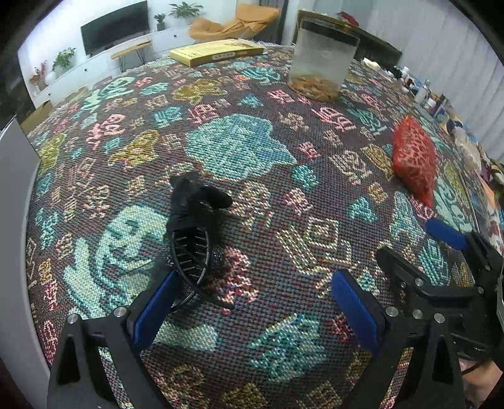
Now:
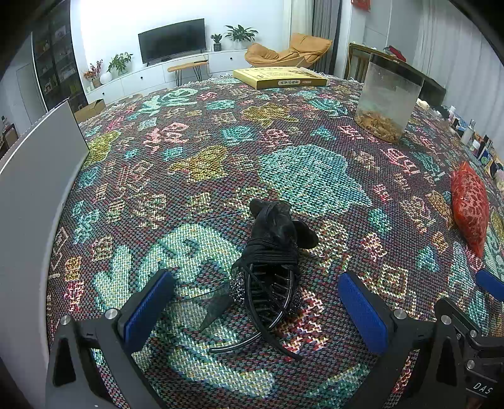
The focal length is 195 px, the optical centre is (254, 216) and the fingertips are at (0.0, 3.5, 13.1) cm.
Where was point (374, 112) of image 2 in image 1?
[309, 74]
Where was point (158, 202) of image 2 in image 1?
[102, 192]
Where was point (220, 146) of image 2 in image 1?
[152, 130]
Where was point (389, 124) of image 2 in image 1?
[324, 84]
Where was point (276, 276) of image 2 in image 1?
[196, 238]
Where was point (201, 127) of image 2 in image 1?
[136, 115]
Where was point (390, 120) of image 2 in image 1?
[325, 81]
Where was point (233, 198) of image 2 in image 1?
[163, 176]
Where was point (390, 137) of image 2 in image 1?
[324, 97]
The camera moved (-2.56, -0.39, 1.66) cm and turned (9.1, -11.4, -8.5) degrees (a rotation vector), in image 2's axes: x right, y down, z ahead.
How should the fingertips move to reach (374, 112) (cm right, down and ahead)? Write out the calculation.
Same point in image 1: (309, 74)
Lens distortion: too large to triangulate
Depth ≈ 20.2 cm
Right of the camera ≈ 16.5 cm
Down from the camera ≈ -14.4 cm
From the fingertips = (right, down, depth) - fingertips = (16.5, -14.4, 20.2) - (0.0, 3.5, 13.1) = (16.5, -17.9, 7.1) cm
Between the fingers? no
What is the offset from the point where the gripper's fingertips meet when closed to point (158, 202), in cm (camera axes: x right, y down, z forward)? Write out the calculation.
Same point in image 1: (102, 192)
Lens distortion: too large to triangulate
Depth ≈ 14.6 cm
Right of the camera ≈ -7.9 cm
Down from the camera ≈ -1.2 cm
From the fingertips = (right, down, depth) - fingertips = (-7.9, -1.2, 14.6) - (0.0, 3.5, 13.1) = (-7.9, -4.7, 1.5) cm
Between the fingers? no
